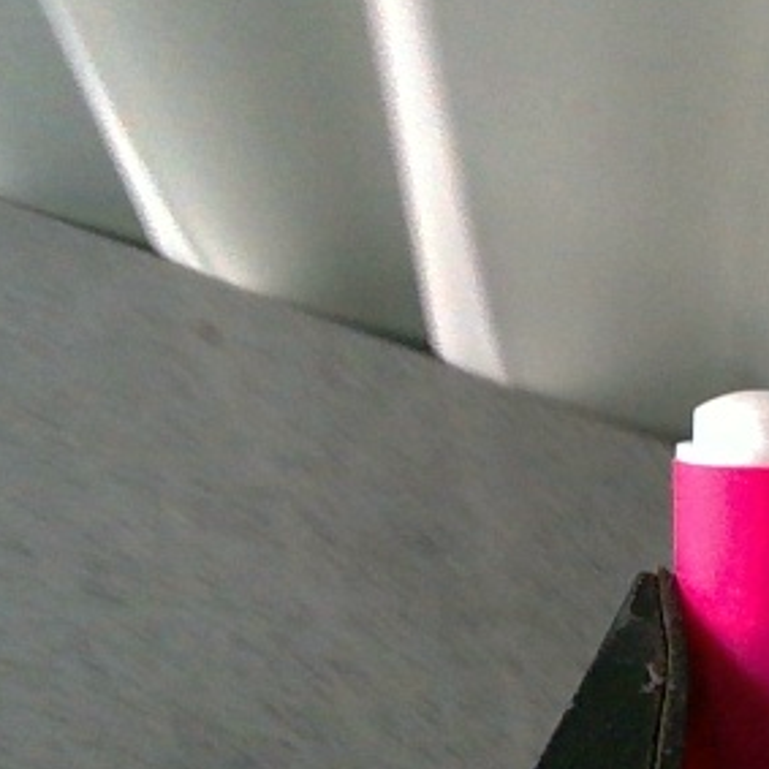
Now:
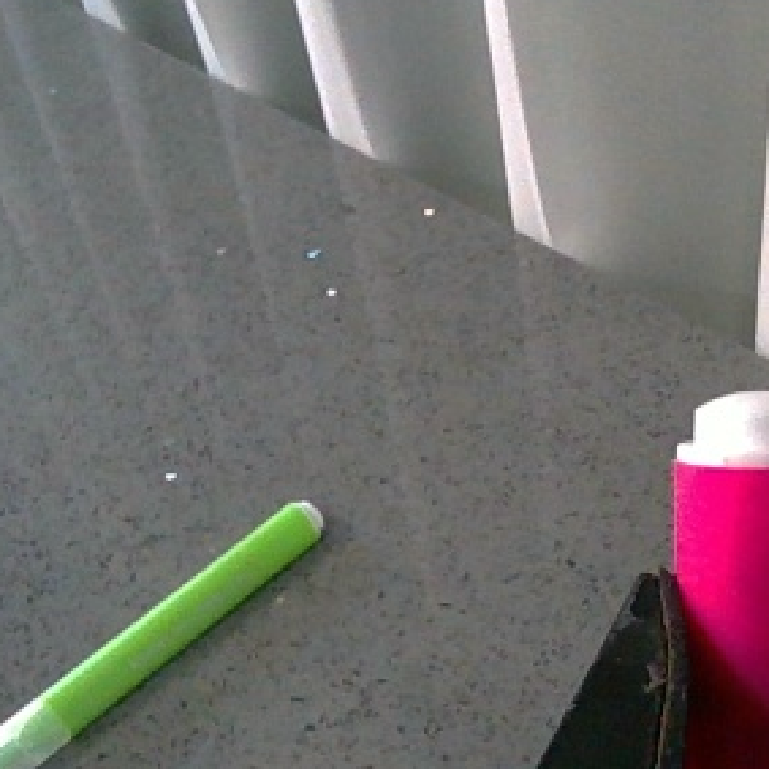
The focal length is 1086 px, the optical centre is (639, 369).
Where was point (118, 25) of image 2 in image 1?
out of view
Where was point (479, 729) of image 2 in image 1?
out of view
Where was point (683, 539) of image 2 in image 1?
moved
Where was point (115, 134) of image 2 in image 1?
out of view
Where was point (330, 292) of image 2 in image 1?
out of view
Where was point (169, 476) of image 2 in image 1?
out of view
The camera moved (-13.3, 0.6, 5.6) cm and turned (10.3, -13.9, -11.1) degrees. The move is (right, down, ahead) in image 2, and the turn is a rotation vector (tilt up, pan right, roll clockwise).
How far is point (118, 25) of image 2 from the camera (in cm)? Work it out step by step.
In image 1: out of view, so can't triangulate
Estimated depth ~ 75.0 cm
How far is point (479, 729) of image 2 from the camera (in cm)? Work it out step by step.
In image 1: out of view, so can't triangulate
Estimated depth ~ 30.8 cm
